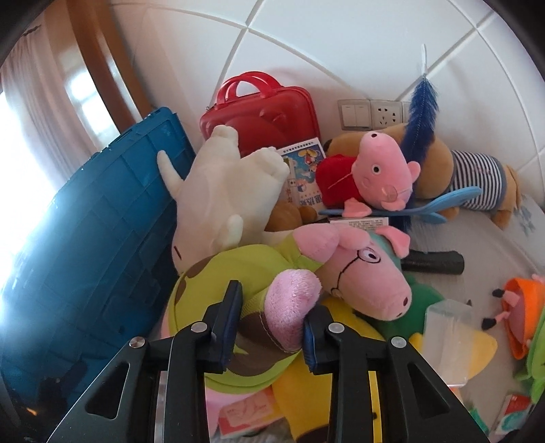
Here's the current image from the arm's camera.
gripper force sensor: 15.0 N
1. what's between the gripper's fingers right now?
a pink part of a soft toy
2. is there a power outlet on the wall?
yes, there is
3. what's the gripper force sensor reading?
15.0 N
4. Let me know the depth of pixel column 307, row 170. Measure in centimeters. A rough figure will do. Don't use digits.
forty-one centimetres
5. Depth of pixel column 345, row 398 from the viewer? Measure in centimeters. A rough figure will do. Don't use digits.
four centimetres
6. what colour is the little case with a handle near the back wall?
red
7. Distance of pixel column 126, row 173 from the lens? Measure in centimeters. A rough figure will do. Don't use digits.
twenty-five centimetres
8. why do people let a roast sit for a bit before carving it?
resting helps the meat hold onto its juices when you slice it.
